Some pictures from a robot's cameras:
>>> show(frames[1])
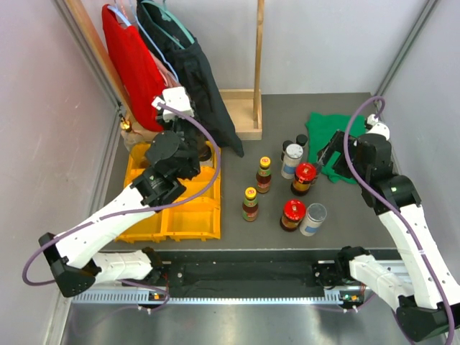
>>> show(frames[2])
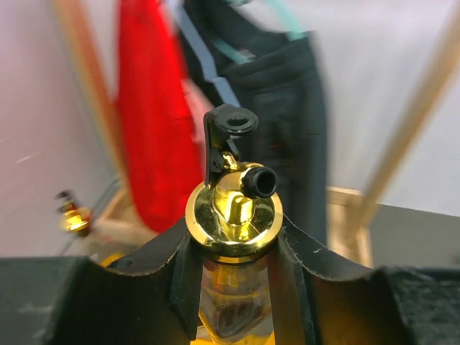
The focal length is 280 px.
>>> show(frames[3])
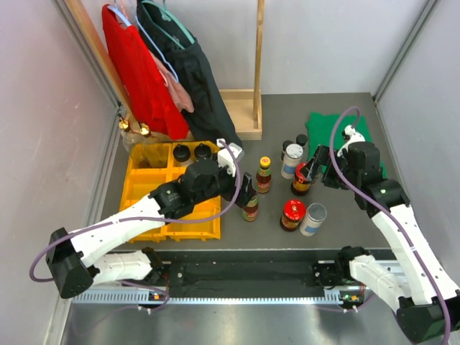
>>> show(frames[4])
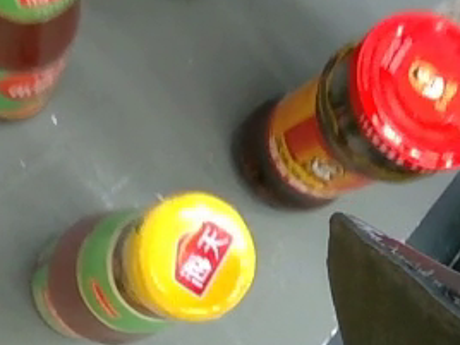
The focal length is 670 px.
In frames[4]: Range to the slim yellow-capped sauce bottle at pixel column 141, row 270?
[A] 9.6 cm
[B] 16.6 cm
[B]

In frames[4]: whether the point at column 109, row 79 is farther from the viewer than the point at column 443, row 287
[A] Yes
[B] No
[A]

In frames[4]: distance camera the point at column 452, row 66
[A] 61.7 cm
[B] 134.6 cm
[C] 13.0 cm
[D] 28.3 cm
[D]

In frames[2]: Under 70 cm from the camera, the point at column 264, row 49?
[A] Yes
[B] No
[A]

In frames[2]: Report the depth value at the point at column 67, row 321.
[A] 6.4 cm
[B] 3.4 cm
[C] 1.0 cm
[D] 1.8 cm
[B]

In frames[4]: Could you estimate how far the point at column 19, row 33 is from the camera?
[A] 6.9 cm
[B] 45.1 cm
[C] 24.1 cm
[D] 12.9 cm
[C]

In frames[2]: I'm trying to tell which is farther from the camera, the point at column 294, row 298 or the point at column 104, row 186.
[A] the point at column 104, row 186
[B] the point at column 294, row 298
[A]

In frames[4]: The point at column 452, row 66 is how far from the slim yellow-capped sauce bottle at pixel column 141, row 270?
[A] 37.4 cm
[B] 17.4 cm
[B]

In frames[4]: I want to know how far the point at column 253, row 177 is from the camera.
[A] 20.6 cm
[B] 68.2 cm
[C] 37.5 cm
[C]

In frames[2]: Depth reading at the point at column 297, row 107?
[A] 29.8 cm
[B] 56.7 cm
[A]

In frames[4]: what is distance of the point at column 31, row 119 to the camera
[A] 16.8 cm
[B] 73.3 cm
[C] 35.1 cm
[C]

